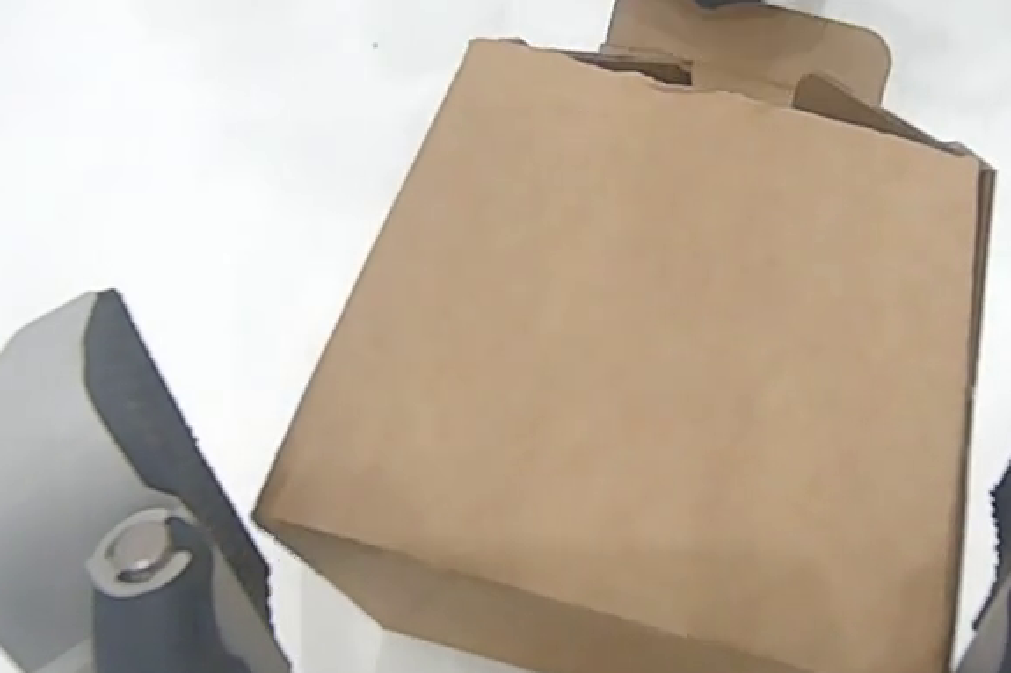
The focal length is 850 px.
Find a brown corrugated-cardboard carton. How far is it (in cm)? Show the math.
Location: (630, 419)
Edges: (371, 254), (967, 428)
Size in the image = sqrt((967 - 371)^2 + (428 - 254)^2) = 621 px
Real size ≈ 8.0 cm
Depth = focal length * real size / size in the image = 850 * 8.0 / 621 = 11.0 cm
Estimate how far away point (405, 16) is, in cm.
24.4
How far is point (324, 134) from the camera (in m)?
0.222
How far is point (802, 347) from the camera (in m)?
0.107
